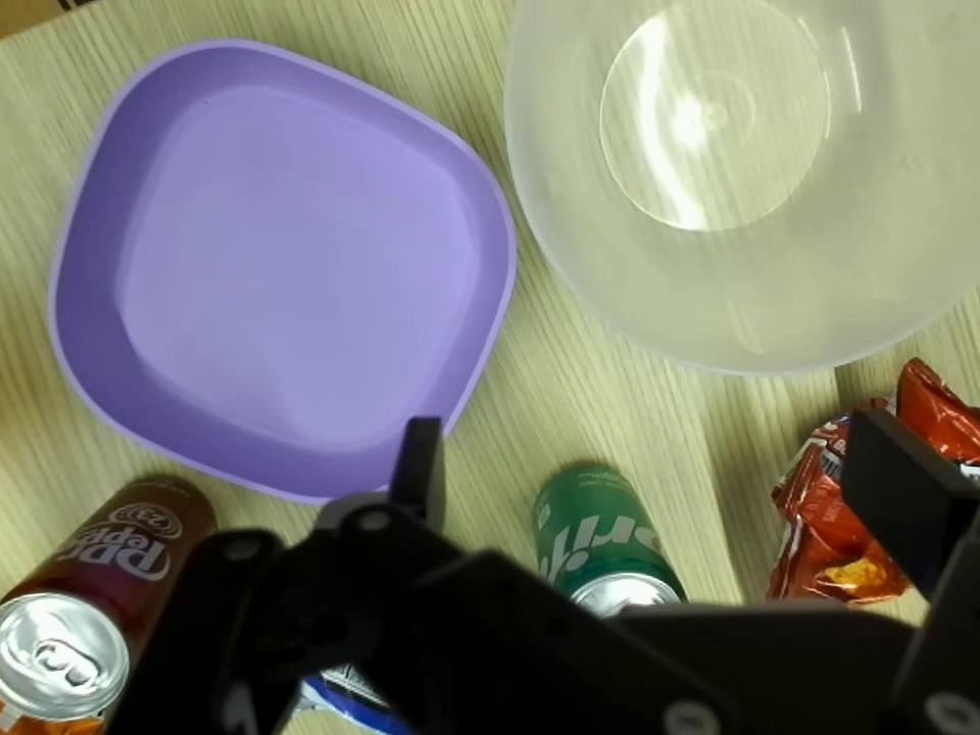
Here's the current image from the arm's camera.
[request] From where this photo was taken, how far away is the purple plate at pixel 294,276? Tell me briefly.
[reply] Somewhere near 34.6 centimetres.
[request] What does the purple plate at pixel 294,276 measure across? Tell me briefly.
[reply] Just about 18.7 centimetres.
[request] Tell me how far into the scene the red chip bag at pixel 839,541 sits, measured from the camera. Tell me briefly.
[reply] About 33.6 centimetres.
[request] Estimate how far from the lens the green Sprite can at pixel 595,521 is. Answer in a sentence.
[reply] The green Sprite can at pixel 595,521 sits about 31.4 centimetres away.
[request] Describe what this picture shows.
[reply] A black gripper is held over a light wood-grain surface with a purple dish, a large translucent bowl, a Dr Pepper can, a green Sprite can and some shiny snack packaging.
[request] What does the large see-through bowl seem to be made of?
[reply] It seems to be made of translucent plastic.
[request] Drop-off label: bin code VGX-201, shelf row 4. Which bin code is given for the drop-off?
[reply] The bin code is VGX-201.
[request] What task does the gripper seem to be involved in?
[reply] Probably sorting snacks and drinks
